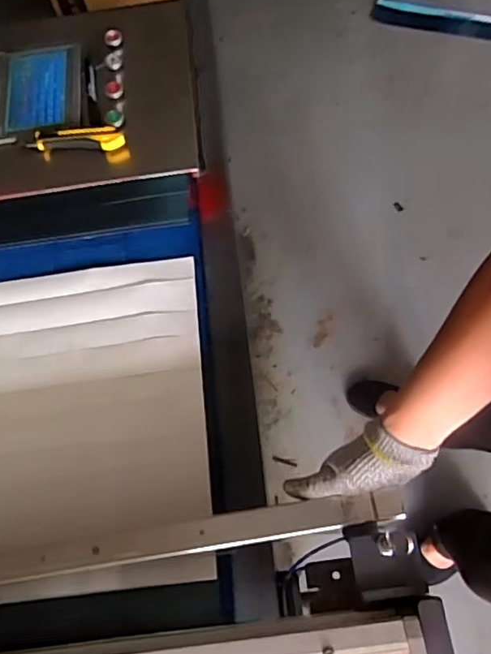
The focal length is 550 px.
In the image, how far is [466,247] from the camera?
1.589 metres

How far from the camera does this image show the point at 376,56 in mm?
1944

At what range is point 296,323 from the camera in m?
1.495

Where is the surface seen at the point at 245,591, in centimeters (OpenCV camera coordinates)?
(0.0, 30.6, 61.0)

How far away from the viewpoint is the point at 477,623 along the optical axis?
46.03 inches

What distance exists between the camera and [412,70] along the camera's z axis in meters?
1.956

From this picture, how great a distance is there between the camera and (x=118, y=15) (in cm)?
95.8

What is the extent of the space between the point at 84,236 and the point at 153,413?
285 millimetres

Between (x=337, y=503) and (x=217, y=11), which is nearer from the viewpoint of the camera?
(x=337, y=503)

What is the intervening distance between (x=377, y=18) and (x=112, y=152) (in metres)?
1.514

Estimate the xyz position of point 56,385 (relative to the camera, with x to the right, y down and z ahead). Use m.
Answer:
(-0.235, 0.074, 0.674)

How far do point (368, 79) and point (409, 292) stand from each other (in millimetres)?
876

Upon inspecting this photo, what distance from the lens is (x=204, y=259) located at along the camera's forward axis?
750 mm

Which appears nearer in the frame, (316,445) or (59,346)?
(59,346)

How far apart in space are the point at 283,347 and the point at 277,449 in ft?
0.910

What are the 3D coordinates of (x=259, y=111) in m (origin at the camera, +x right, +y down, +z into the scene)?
(0.048, -0.740, 1.941)

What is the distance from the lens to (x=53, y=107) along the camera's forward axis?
0.882m

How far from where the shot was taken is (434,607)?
1.379 ft

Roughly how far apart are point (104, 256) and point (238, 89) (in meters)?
1.384

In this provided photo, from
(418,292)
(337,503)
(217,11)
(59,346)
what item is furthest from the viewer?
(217,11)

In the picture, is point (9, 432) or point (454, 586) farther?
point (454, 586)

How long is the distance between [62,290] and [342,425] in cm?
87.4

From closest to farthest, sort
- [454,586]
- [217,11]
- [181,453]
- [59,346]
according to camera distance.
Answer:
[181,453] < [59,346] < [454,586] < [217,11]
